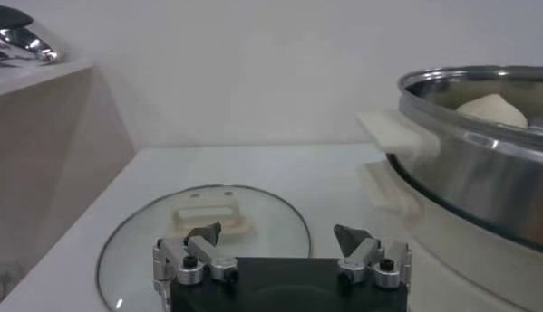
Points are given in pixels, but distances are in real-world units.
Query: how far between the spot at pixel 476,26 and the spot at pixel 340,25
Answer in a sentence.
Result: They're about 26.8 centimeters apart.
Query: The spot at pixel 180,118 — depth? Tell me briefly.
Result: About 67.0 centimeters.
Query: Camera distance of the spot at pixel 340,25? Answer in a sentence.
Result: It's about 58.8 centimeters away.
Query: Does the gap between the lens and the spot at pixel 268,272 exceed 9 centimeters? (yes/no)
Result: Yes
Query: Work out how far the spot at pixel 476,26 is from the camera's viewpoint. Tell me briefly.
Result: Approximately 58.6 centimeters.
Query: Estimate how far from the lens the spot at pixel 336,307 is. Tell me briefly.
Result: Estimated at 12.6 centimeters.
